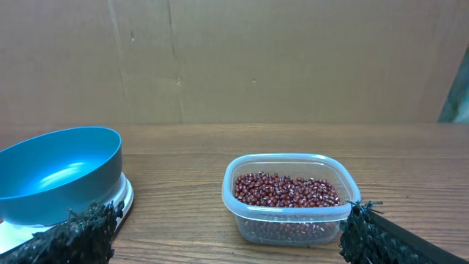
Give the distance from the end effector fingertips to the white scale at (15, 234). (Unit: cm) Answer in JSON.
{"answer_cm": 33.6}
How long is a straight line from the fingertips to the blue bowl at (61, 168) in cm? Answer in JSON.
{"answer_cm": 38.9}
